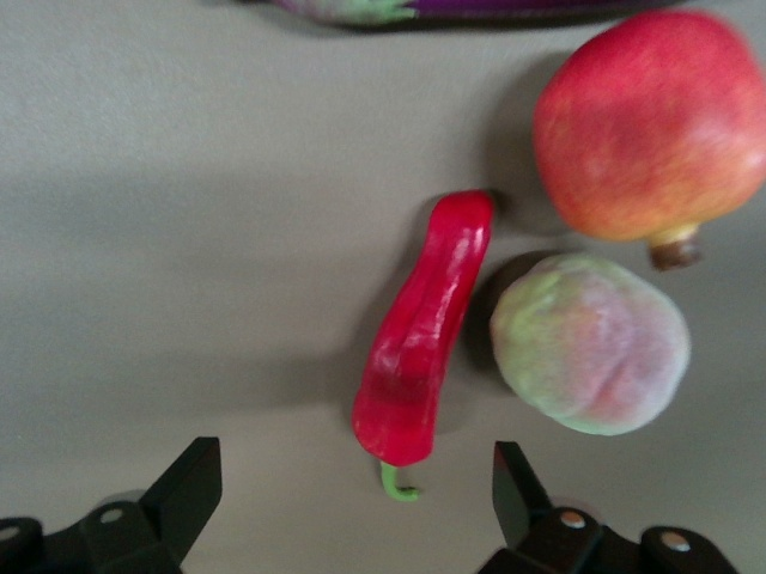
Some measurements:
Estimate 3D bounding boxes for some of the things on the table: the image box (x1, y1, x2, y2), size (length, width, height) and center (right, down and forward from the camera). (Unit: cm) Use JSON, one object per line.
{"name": "green and pink peach", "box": [490, 254, 691, 435], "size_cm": [6.4, 6.3, 6.3], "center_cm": [8.3, 1.8, 19.9]}
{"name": "red chili pepper", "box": [352, 190, 493, 500], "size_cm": [13.9, 3.7, 3.9], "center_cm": [1.3, 2.4, 21.2]}

